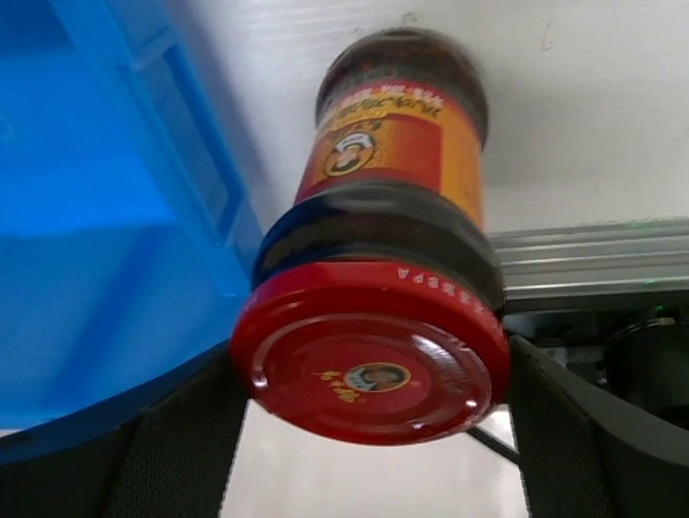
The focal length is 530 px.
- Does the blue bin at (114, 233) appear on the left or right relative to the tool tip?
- left
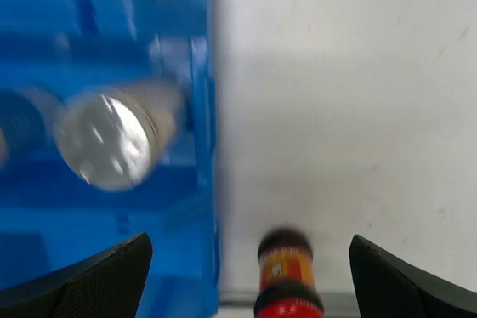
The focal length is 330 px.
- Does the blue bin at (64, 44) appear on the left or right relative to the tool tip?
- left
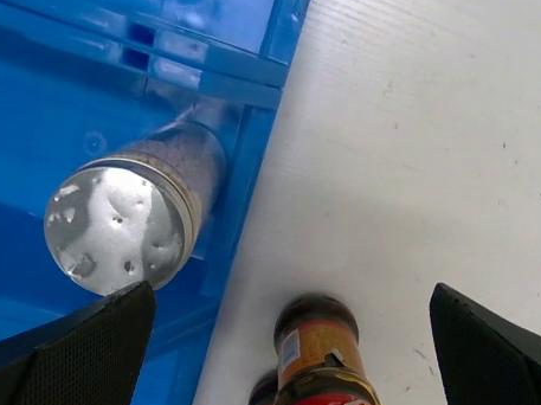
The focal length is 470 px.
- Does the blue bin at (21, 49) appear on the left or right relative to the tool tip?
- left
